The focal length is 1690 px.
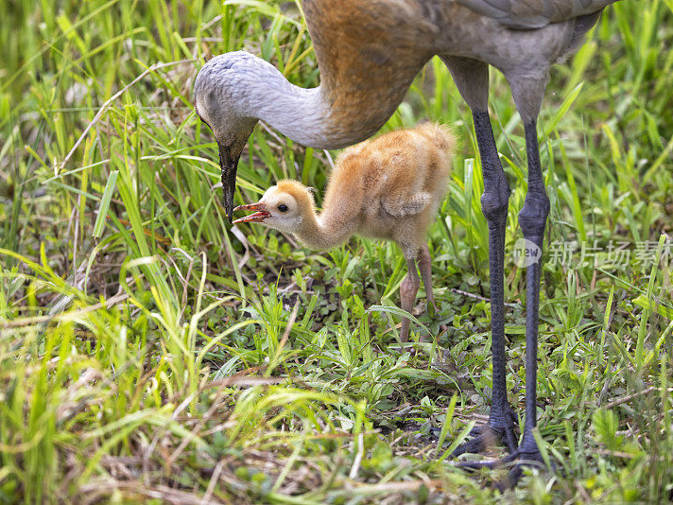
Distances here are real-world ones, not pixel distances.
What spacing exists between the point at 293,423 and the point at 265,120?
3.97 feet

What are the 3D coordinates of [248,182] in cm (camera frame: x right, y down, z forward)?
(-46, -36, 883)

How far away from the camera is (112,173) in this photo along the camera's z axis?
7.85m

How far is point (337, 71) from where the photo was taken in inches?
252

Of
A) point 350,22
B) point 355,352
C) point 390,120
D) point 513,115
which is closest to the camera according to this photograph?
point 350,22

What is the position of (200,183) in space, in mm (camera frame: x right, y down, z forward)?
(-718, -363, 8949)

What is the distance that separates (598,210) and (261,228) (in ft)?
6.28

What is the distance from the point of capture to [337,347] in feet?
26.7

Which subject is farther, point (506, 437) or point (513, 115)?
point (513, 115)

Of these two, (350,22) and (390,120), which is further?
(390,120)

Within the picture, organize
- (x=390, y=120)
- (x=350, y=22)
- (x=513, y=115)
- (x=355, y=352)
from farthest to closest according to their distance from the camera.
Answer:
(x=513, y=115), (x=390, y=120), (x=355, y=352), (x=350, y=22)

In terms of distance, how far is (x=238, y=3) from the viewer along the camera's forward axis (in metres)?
8.53

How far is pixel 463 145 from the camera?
32.3 ft

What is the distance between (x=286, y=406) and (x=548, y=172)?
2.93 meters

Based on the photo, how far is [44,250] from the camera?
870 cm

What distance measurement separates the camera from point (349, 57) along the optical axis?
626 cm

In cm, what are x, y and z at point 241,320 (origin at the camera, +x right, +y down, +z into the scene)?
(-46, 33, 828)

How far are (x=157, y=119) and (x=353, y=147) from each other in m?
1.55

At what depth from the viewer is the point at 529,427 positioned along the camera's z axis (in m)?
6.43

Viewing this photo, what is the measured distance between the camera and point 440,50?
20.9ft

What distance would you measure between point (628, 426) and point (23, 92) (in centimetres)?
751

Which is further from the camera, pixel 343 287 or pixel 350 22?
pixel 343 287

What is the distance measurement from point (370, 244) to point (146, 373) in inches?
95.4
